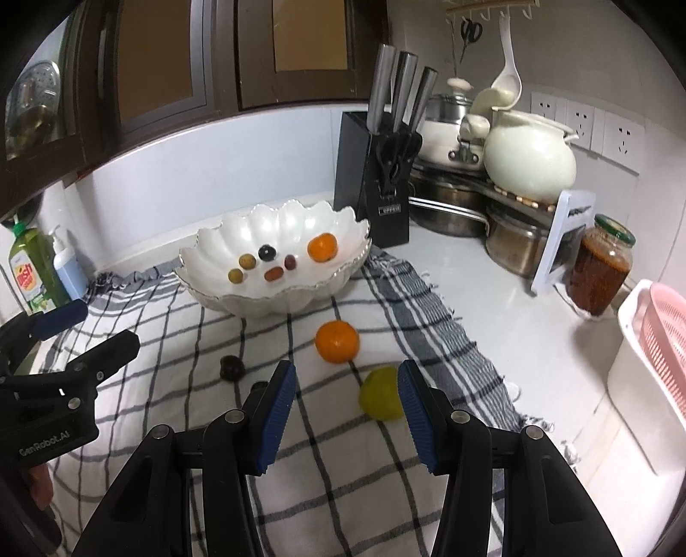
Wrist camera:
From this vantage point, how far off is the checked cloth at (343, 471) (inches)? 7.0in, roughly.
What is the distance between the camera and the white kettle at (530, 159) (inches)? The depth is 10.1in.
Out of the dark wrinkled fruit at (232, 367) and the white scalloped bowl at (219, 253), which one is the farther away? Probably the white scalloped bowl.
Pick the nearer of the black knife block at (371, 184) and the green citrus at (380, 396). The closer one is the green citrus.
